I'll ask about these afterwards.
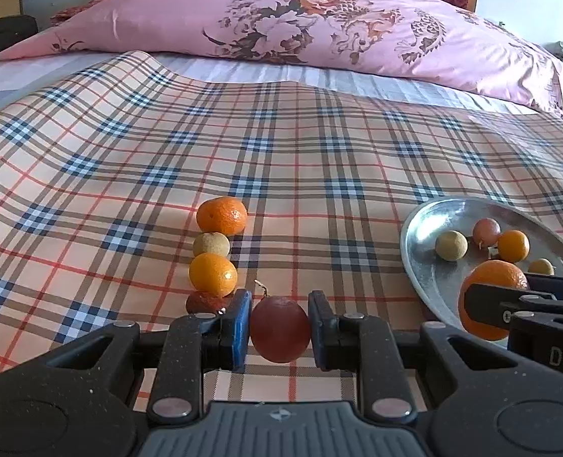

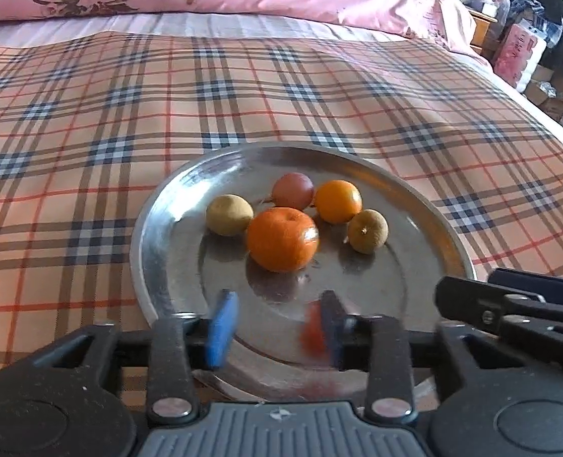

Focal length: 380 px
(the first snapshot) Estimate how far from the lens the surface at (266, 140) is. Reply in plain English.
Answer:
In camera coordinates, the surface at (266, 140) has a depth of 48.6 centimeters.
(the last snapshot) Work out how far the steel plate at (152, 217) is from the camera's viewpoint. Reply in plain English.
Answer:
The depth at the steel plate at (152, 217) is 21.9 centimeters.
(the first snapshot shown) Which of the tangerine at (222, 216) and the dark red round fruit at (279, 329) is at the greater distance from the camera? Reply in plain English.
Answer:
As for the tangerine at (222, 216) and the dark red round fruit at (279, 329), the farther away is the tangerine.
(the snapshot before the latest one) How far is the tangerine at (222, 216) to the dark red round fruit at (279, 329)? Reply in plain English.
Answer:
The distance from the tangerine at (222, 216) to the dark red round fruit at (279, 329) is 19.2 centimeters.
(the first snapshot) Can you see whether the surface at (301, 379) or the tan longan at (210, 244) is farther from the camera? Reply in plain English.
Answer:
Comparing the surface at (301, 379) with the tan longan at (210, 244), the object at greater depth is the tan longan at (210, 244).
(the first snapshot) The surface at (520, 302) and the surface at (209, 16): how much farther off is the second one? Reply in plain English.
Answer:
With the surface at (520, 302) set to zero depth, the surface at (209, 16) sits at 60.2 centimeters.
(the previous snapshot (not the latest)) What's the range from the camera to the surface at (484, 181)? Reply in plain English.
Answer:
Seen from the camera, the surface at (484, 181) lies at a depth of 43.2 centimeters.
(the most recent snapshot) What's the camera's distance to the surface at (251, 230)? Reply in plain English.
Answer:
Looking through the camera, the surface at (251, 230) is about 22.5 centimeters away.
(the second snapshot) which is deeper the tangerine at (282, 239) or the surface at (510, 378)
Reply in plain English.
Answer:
Checking the tangerine at (282, 239) against the surface at (510, 378), the farther from the camera turns out to be the tangerine at (282, 239).
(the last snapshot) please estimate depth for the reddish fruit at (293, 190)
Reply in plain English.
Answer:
The depth of the reddish fruit at (293, 190) is 26.4 centimeters.
